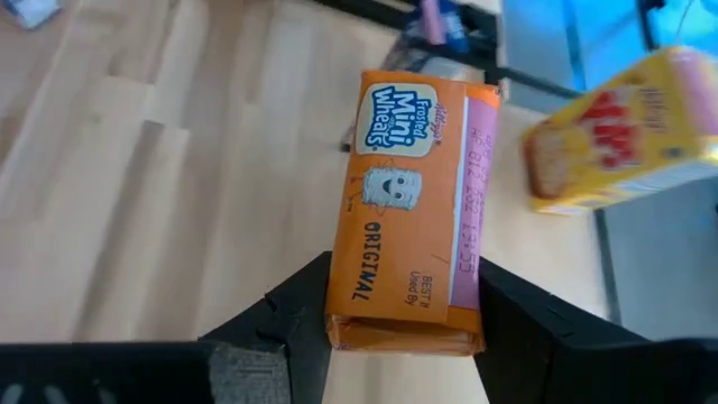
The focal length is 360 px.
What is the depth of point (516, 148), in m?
0.313
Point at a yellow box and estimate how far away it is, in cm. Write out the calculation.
Position in the image: (626, 144)
Opposite edges: (608, 82), (640, 195)
Size in the image = sqrt((640 - 608)^2 + (195 - 82)^2) = 117 px
Physical size ≈ 7.9 cm
Depth = focal length * physical size / size in the image = 360 * 7.9 / 117 = 24.3 cm
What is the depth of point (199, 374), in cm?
3.6
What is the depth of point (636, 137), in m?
0.225
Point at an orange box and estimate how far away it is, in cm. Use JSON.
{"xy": [402, 295], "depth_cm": 8.0}
